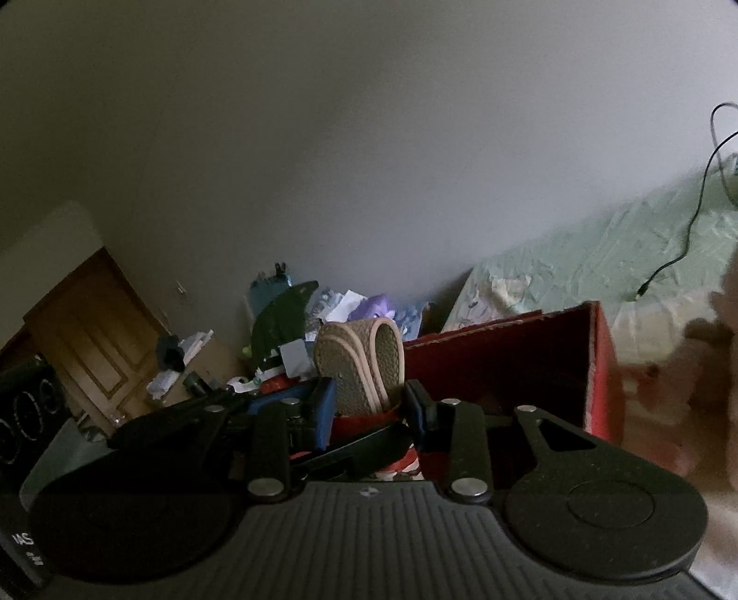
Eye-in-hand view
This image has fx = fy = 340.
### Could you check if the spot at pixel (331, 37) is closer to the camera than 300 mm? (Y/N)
N

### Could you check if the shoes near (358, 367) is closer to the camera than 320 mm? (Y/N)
Y

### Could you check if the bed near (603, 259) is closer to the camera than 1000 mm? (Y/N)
Y

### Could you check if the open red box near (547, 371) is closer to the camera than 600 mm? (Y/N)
Y

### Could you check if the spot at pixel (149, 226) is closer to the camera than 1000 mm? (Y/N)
N

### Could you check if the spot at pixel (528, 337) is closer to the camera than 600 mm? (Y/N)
Y

